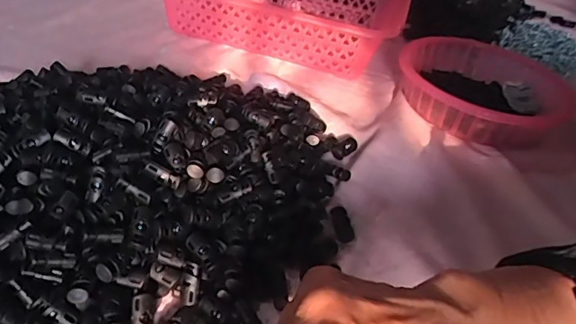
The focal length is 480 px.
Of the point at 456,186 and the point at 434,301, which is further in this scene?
the point at 456,186

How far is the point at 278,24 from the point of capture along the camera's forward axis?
54.8cm

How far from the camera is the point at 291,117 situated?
467mm

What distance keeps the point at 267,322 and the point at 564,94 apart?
0.461 m

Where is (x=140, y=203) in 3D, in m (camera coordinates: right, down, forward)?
(-0.099, 0.028, 0.312)

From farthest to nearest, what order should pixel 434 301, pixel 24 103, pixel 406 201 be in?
1. pixel 406 201
2. pixel 24 103
3. pixel 434 301

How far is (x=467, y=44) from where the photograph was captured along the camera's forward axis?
1.937 feet

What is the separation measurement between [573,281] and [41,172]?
0.313m

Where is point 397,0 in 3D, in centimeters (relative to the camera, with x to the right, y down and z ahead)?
(14.4, -21.7, 65.5)

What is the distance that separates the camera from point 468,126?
1.622ft

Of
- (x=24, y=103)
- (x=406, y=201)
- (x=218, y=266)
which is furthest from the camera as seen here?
(x=406, y=201)

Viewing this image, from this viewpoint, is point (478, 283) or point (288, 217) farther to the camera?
point (288, 217)

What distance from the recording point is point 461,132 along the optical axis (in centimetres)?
50.5

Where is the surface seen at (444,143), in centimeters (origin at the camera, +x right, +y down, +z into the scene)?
(15.2, -2.0, 50.3)

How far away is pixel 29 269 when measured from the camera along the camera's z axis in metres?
0.268

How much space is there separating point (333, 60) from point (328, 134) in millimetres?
123

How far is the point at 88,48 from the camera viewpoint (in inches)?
21.08

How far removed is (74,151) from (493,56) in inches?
19.16

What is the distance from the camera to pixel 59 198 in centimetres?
29.2

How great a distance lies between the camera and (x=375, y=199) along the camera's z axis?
41.7 cm

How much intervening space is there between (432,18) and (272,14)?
297 millimetres

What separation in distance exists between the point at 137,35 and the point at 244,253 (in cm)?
38.1

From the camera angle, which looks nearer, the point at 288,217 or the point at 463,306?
the point at 463,306
